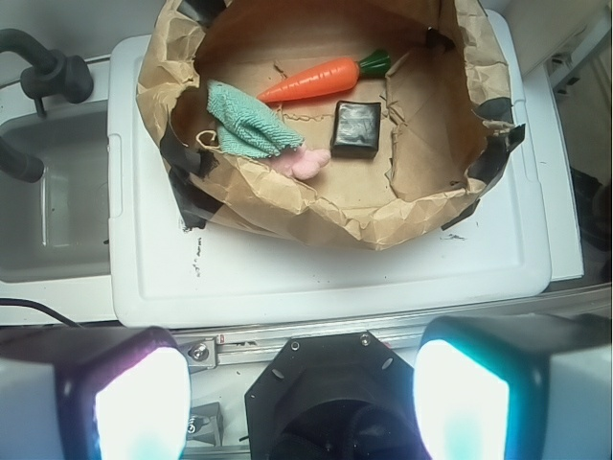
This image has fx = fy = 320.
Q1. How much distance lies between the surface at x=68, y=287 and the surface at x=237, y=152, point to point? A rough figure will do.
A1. ~23 cm

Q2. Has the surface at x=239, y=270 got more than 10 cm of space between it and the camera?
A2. Yes

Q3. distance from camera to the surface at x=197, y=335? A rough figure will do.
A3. ~29 cm

